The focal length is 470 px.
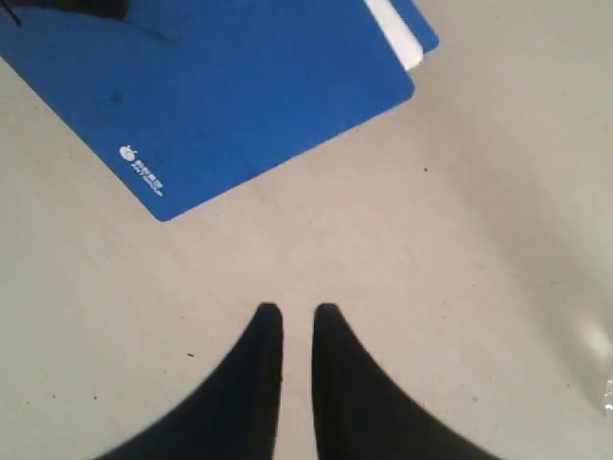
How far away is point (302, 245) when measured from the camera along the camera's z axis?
357mm

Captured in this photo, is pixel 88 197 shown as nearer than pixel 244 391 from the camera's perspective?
No

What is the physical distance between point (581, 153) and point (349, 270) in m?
0.199

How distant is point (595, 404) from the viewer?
357mm

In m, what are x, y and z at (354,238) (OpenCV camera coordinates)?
(0.038, 0.022, 0.357)

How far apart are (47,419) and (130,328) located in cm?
8.8

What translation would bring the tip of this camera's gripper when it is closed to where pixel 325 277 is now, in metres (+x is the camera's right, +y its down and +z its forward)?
(0.015, 0.019, 0.236)

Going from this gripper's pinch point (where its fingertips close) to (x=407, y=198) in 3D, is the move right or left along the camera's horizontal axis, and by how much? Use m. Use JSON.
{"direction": "right", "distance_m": 0.078}

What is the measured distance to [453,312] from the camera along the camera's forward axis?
0.358 metres

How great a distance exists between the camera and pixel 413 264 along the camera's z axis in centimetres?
35.8

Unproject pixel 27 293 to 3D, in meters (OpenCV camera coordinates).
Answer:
(-0.205, 0.062, 0.352)

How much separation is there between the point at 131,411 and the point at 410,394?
8.12 inches

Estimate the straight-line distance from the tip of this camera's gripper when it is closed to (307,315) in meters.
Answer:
0.240

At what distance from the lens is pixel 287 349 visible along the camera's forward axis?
0.354m

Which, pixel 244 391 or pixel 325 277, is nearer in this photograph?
pixel 244 391

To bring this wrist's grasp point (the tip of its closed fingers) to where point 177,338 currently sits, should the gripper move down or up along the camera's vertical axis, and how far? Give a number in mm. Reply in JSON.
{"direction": "down", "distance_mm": 64}

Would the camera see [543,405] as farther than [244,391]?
Yes

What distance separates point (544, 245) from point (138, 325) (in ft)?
1.020

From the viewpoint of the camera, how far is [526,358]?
1.175 ft

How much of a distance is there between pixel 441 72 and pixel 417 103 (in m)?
0.029

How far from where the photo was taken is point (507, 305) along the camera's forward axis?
35.9 centimetres

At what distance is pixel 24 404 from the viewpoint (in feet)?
1.144

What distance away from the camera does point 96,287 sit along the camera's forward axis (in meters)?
0.353

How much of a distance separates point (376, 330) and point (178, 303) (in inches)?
5.90

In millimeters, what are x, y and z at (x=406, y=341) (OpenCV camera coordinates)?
(76, 99, 356)
